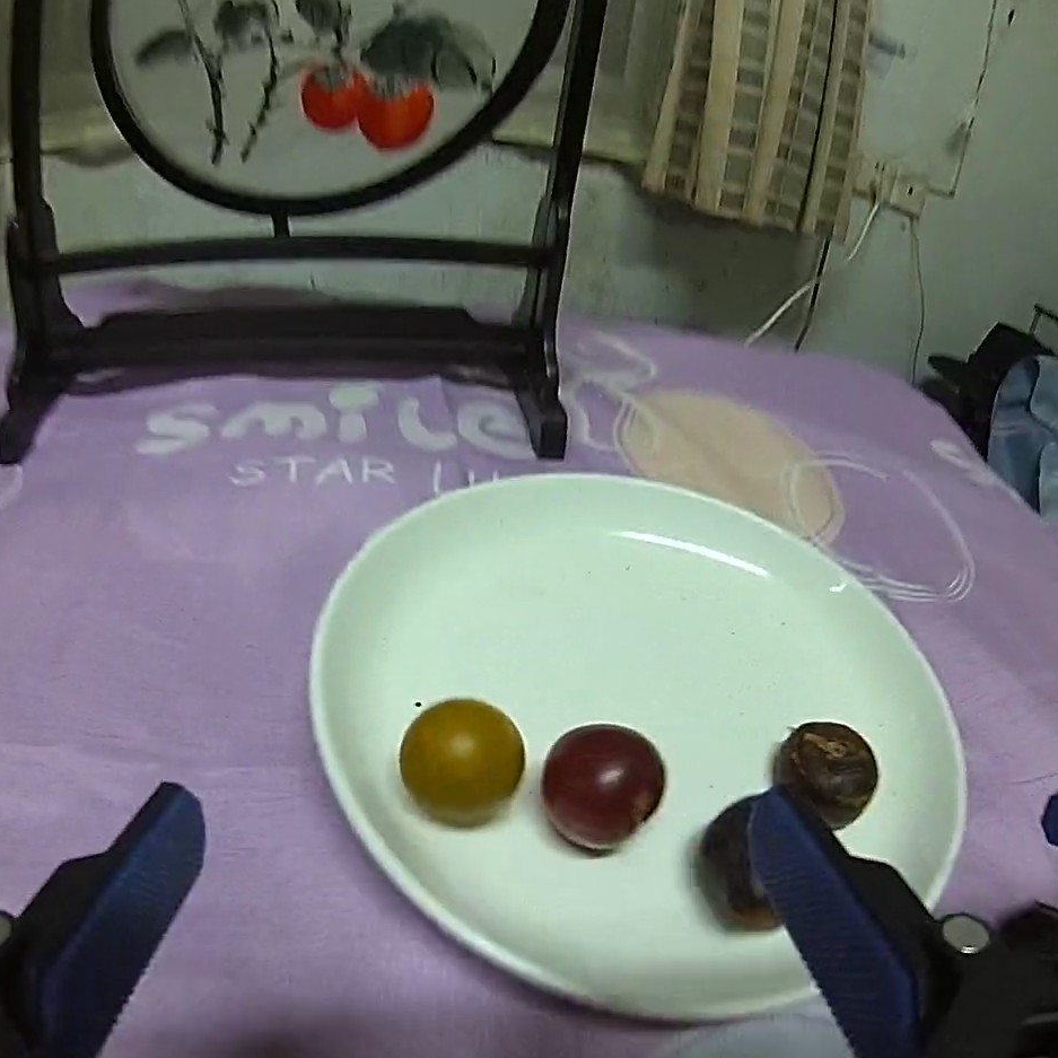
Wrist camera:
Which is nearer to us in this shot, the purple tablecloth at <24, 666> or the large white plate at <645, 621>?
The purple tablecloth

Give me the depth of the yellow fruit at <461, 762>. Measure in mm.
196 millimeters

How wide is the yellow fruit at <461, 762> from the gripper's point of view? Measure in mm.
39 millimeters

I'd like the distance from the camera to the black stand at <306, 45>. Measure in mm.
290 millimeters

